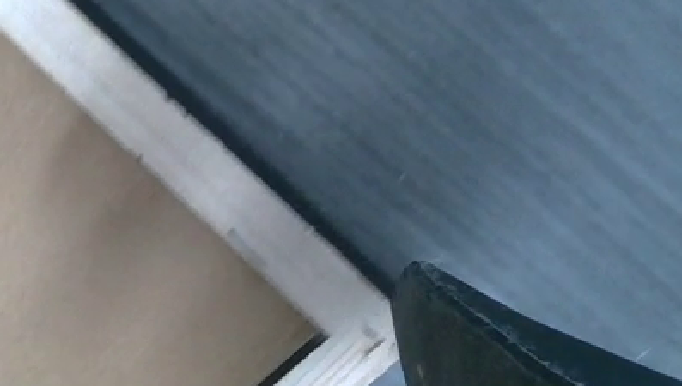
(1) From the camera, how far is the surface at (547, 71)?
A: 0.180m
B: 0.095m
Solution: A
(2) Measure how far the surface at (485, 90) and the surface at (547, 71) are from each other. In m, please.
Solution: 0.014m
(3) Find the distance between the surface at (449, 337) and the surface at (449, 105).
A: 0.072m
B: 0.376m
C: 0.217m
D: 0.125m
Solution: A
